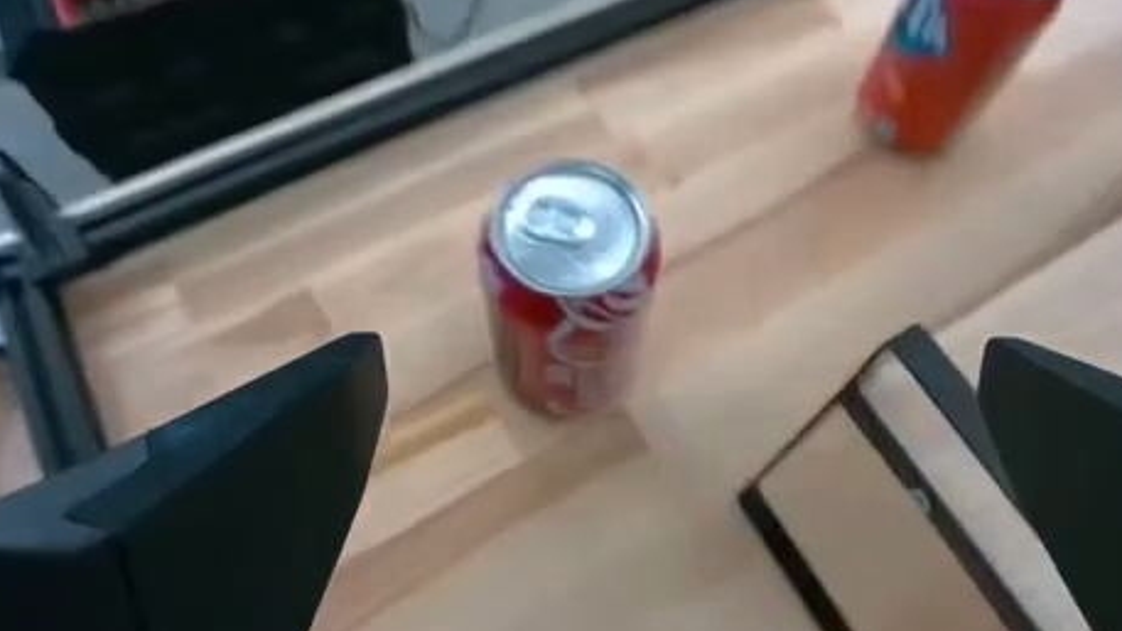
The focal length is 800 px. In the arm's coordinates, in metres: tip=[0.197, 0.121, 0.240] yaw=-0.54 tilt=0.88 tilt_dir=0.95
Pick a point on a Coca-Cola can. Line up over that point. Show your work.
Coca-Cola can: at (570, 283)
Going straight down, the gripper lands at: (588, 587)
Gap right in the image: about -0.013 m
Gap up in the image: about 0.076 m
Image right, in the arm's axes = (cos(yaw), sin(yaw)) = (cos(-0.54), sin(-0.54)) = (0.858, -0.514)
Image up, in the arm's axes = (-sin(yaw), cos(yaw)) = (0.514, 0.858)
Move = gap right * image right + gap up * image up = -0.013 * (0.858, -0.514) + 0.076 * (0.514, 0.858) = (0.028, 0.072) m
New position = tip + move = (0.197, 0.121) + (0.028, 0.072) = (0.225, 0.193) m
Length of the move = sqrt(0.028^2 + 0.072^2) = 0.077 m
Already lined up (within 0.02 m)? 0.077 >= 0.02, so no
